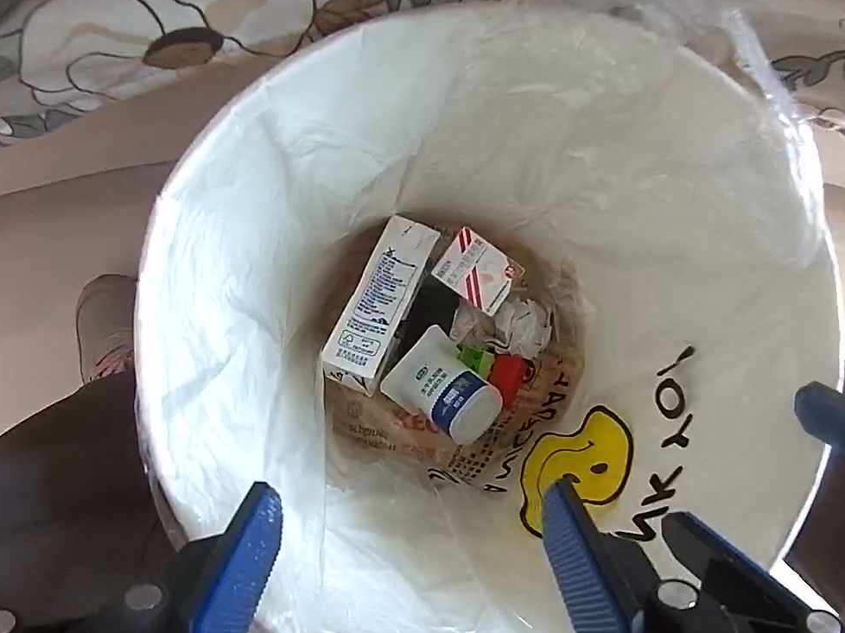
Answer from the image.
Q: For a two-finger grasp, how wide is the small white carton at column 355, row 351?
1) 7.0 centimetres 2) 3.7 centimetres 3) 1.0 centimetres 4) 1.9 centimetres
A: 2)
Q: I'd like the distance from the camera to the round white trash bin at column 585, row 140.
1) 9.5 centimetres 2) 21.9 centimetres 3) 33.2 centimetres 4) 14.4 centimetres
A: 2)
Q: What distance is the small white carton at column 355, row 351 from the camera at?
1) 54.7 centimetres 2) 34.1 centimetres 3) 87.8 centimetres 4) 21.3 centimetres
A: 2)
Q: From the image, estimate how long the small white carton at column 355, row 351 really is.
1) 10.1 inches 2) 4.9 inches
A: 2)
